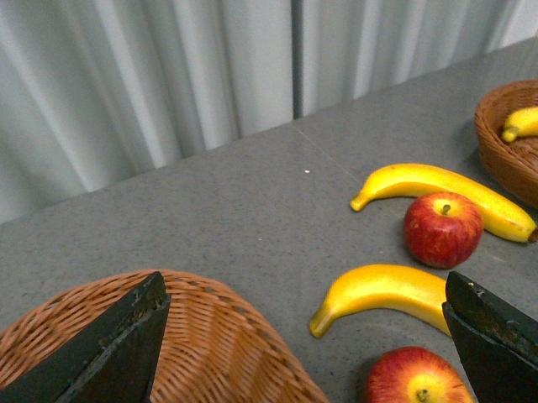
gripper tip distance to the streaked apple seen at [443, 226]: 254 millimeters.
left-right and up-down from the gripper's centerline to the wicker basket seen at [223, 354]: Left by 45 millimeters, down by 167 millimeters.
forward gap from fingertips along the gripper's pointing direction to the wicker basket seen at [223, 354]: 95 millimeters.
the banana seen at [507, 220] distance from viewpoint: 350 millimeters.
the banana seen at [507, 220] side relative to gripper (left/right): Right.
